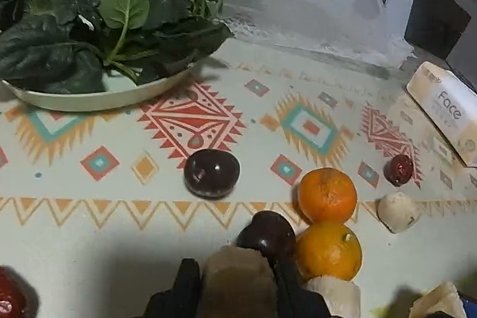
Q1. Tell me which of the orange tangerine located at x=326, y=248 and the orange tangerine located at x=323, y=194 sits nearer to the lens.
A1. The orange tangerine located at x=326, y=248

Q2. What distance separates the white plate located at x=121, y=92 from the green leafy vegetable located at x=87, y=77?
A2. 2.6 cm

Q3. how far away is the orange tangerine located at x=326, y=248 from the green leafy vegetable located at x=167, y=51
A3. 14.3 cm

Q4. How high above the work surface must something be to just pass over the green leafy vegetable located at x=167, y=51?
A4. 5.1 cm

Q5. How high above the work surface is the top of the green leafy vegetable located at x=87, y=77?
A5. 3.4 cm

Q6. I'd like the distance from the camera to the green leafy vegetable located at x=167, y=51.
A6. 16.7 cm

